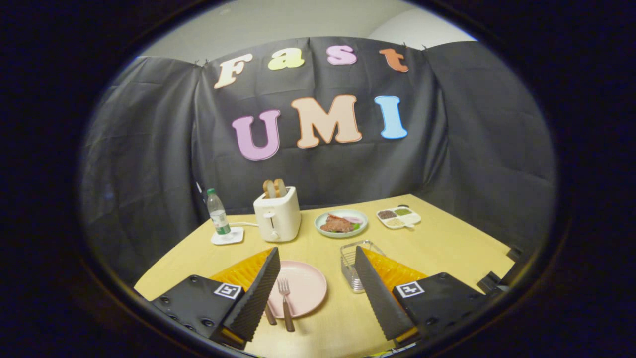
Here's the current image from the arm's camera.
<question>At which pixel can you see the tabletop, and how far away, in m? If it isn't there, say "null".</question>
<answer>(446, 244), 0.368 meters</answer>
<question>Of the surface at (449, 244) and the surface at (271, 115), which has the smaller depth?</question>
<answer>the surface at (449, 244)</answer>
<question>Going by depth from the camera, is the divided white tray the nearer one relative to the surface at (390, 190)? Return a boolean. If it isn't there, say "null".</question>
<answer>true</answer>
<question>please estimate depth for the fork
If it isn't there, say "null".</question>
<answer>~0.260 meters</answer>
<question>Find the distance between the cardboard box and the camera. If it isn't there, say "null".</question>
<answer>null</answer>
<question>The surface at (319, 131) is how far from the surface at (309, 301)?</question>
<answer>~0.838 meters</answer>
